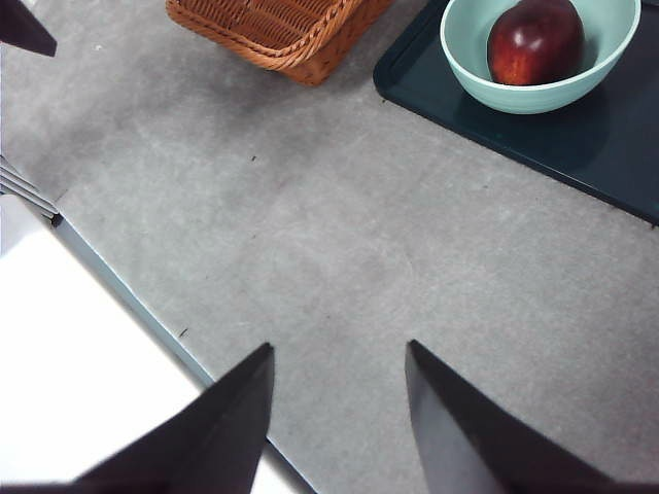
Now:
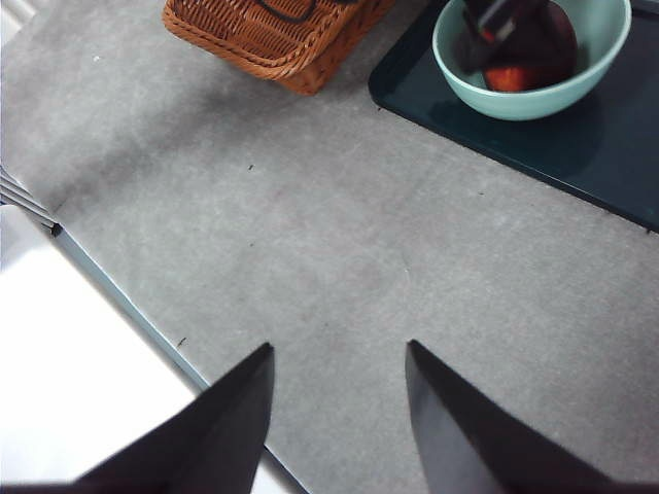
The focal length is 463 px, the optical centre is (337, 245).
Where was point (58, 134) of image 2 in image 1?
[59, 123]
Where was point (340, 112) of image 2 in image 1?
[344, 104]
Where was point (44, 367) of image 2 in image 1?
[45, 357]
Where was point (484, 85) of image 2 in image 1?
[490, 78]
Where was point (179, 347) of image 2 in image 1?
[181, 338]
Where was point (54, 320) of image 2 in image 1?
[54, 310]
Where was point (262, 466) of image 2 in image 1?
[263, 459]
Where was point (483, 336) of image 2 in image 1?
[486, 329]
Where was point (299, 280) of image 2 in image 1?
[301, 272]
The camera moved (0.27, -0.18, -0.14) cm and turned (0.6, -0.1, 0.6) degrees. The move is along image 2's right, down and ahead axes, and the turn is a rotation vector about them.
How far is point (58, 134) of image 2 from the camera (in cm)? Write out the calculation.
Match in image 1: (59, 123)
Lens distortion: small
Corrected for the turn = (59, 123) rotated by (-0.6, 0.1, -0.6) degrees = (60, 131)
Parallax in y = 131 − 134 = -3 px, too small to triangulate
Depth by eye ≈ 51.9 cm
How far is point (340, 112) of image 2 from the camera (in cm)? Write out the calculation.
Match in image 1: (344, 104)
Lens distortion: small
Corrected for the turn = (344, 104) rotated by (-0.6, 0.1, -0.6) degrees = (343, 109)
Parallax in x = 343 − 340 = 3 px, too small to triangulate
Depth by eye ≈ 40.3 cm
